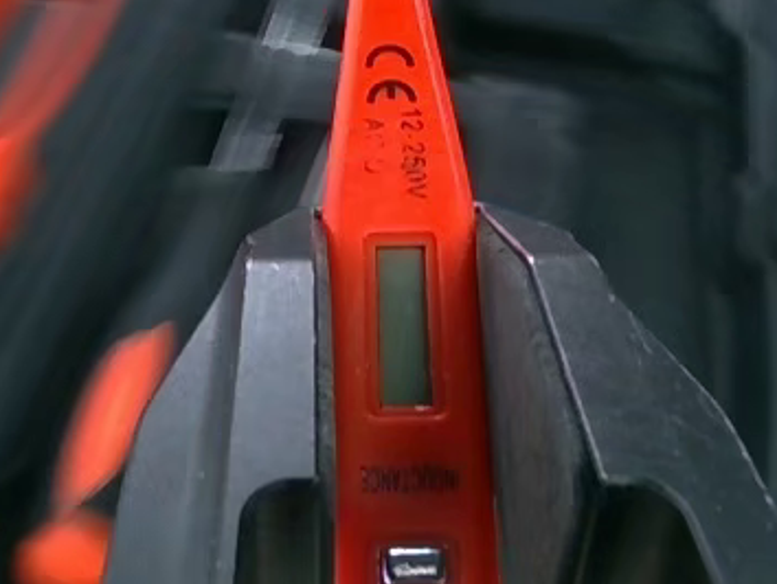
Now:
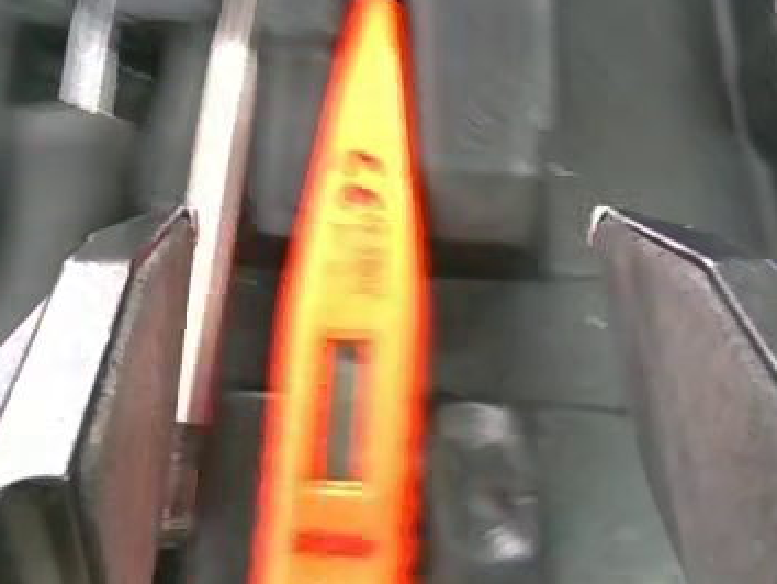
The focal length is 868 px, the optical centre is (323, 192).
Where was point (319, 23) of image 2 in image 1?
hidden
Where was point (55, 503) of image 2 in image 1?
on the gripper
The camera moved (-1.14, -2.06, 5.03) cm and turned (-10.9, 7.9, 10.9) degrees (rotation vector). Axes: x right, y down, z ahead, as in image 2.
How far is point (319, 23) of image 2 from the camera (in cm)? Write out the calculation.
Same point in image 1: hidden, so can't triangulate
Depth by eye ≈ 12.3 cm
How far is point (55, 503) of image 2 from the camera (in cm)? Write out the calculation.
Same point in image 1: it moves with the camera, so can't triangulate
Depth by eye ≈ 6.1 cm
